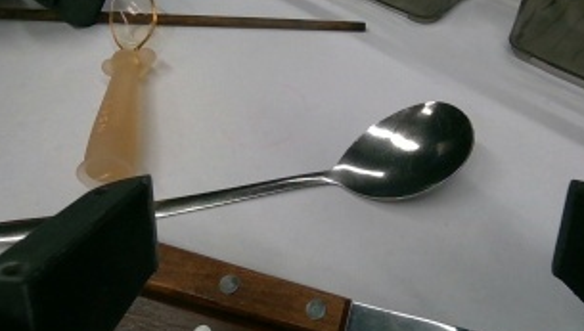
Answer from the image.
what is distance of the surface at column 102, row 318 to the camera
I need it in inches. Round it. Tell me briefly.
In camera coordinates, the surface at column 102, row 318 has a depth of 3 inches.
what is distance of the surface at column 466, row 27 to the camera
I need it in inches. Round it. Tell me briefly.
In camera coordinates, the surface at column 466, row 27 has a depth of 8 inches.
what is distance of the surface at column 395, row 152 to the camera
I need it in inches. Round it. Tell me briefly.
In camera coordinates, the surface at column 395, row 152 has a depth of 6 inches.
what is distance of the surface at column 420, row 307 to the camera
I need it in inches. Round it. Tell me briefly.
In camera coordinates, the surface at column 420, row 307 has a depth of 5 inches.
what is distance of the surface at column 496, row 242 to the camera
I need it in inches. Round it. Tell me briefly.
In camera coordinates, the surface at column 496, row 242 has a depth of 5 inches.
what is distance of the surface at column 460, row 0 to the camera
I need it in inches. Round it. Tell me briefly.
In camera coordinates, the surface at column 460, row 0 has a depth of 8 inches.
